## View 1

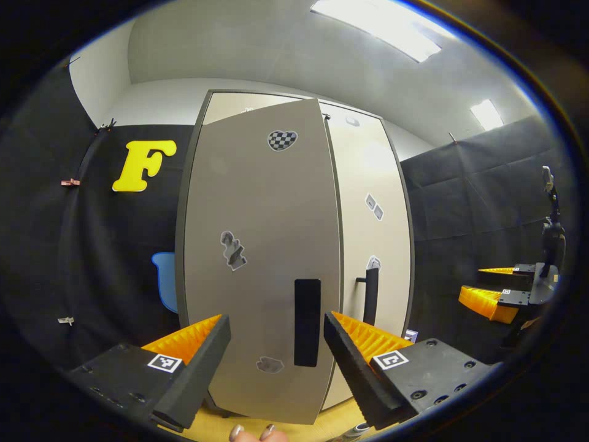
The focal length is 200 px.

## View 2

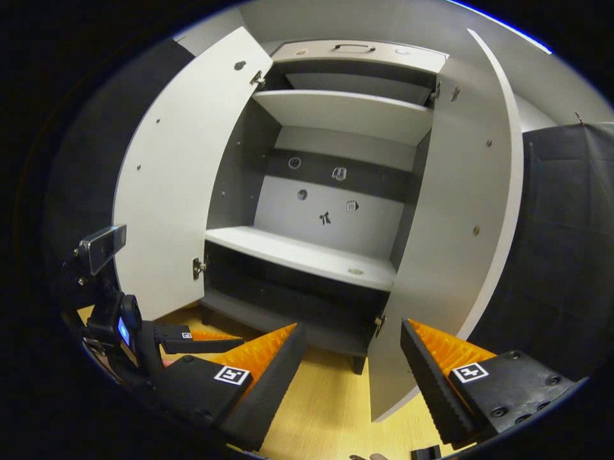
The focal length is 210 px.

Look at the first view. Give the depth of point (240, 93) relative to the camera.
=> 16.6 inches
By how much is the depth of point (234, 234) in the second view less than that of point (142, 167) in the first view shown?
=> 5.6 inches
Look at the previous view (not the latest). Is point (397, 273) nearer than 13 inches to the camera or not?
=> No
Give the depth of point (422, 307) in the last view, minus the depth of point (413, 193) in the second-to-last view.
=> -46.6 inches
